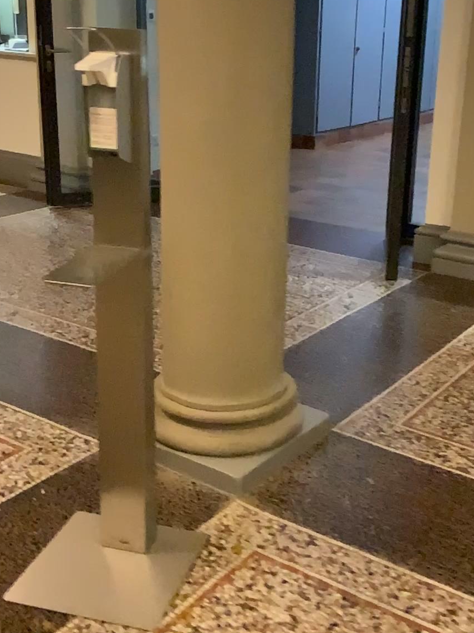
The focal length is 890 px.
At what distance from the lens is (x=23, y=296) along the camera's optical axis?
170 inches

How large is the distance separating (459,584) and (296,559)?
42 centimetres

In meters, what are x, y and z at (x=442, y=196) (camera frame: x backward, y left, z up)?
(-4.73, -1.11, 0.64)

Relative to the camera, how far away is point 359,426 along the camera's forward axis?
3085 mm

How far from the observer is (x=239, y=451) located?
2.77 metres

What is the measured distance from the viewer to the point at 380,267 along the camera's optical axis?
473 cm

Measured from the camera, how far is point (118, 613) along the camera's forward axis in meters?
2.19

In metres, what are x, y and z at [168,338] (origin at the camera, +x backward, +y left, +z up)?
(-2.75, 0.21, -0.07)

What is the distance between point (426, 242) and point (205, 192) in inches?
101

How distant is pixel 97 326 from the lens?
2.23m

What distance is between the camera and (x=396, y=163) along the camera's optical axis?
15.7 feet

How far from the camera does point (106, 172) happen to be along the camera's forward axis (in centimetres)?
205

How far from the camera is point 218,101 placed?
2.46 metres

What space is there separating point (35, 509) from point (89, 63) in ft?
4.27

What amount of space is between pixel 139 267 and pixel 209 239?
52cm

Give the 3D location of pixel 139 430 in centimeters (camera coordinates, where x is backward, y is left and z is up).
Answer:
(-230, 25, -29)
